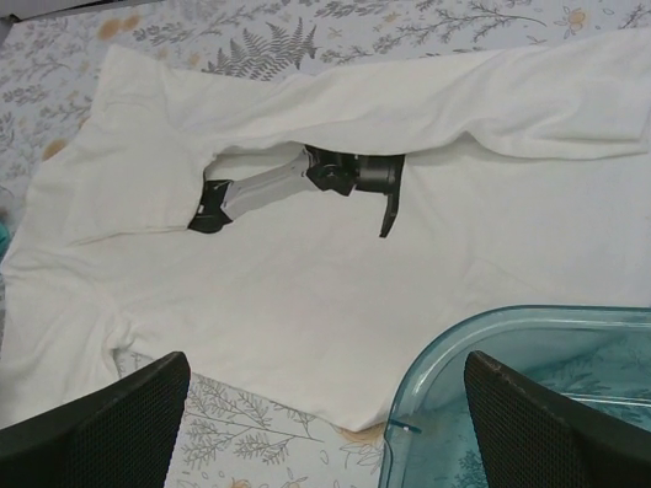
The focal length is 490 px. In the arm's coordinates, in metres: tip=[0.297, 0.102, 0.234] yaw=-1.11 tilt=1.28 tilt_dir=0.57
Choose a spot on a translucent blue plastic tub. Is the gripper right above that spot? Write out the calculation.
Translucent blue plastic tub: at (643, 365)
Where the gripper would land: (415, 424)
Error right in the picture ≈ 0.135 m
Error up in the picture ≈ 0.041 m
Picture right, in the arm's axes = (cos(yaw), sin(yaw)) = (cos(-1.11), sin(-1.11)) = (0.445, -0.896)
Picture up, in the arm's axes = (-sin(yaw), cos(yaw)) = (0.896, 0.445)
Move = error right × picture right + error up × picture up = 0.135 × (0.445, -0.896) + 0.041 × (0.896, 0.445) = (0.097, -0.103) m
Target = tip + move = (0.297, 0.102) + (0.097, -0.103) = (0.394, -0.001) m
Length of the move = √(0.097² + (-0.103)²) = 0.141 m
Lined up (within 0.02 m)? 0.141 ≥ 0.02, so no
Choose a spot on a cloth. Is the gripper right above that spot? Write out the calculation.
Cloth: at (533, 189)
Where the gripper would land: (415, 424)
Error right in the picture ≈ 0.090 m
Error up in the picture ≈ 0.185 m
Picture right, in the arm's axes = (cos(yaw), sin(yaw)) = (cos(-1.11), sin(-1.11)) = (0.445, -0.896)
Picture up, in the arm's axes = (-sin(yaw), cos(yaw)) = (0.896, 0.445)
Move = error right × picture right + error up × picture up = 0.090 × (0.445, -0.896) + 0.185 × (0.896, 0.445) = (0.206, 0.002) m
Target = tip + move = (0.297, 0.102) + (0.206, 0.002) = (0.503, 0.104) m
Length of the move = √(0.206² + 0.002²) = 0.206 m
Lined up (within 0.02 m)? 0.206 ≥ 0.02, so no
